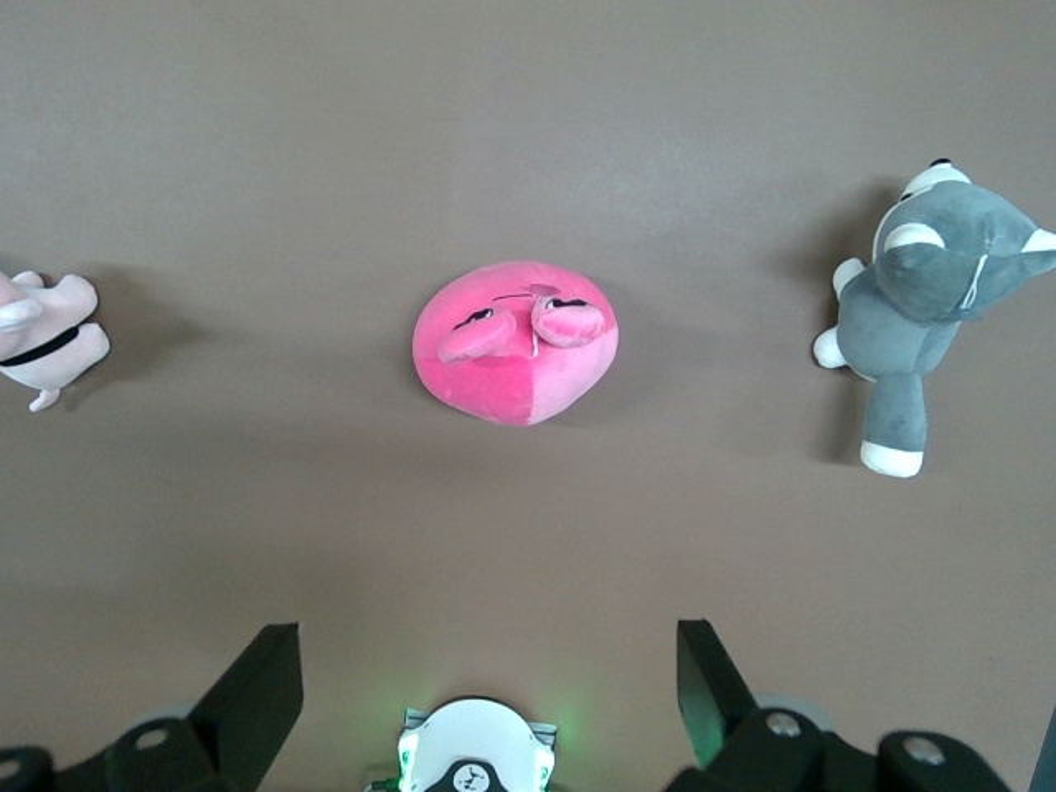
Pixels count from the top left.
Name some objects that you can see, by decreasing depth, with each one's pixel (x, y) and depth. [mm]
- white plush toy: [45, 342], 618 mm
- pink plush toy: [513, 344], 521 mm
- gray wolf plush toy: [952, 248], 498 mm

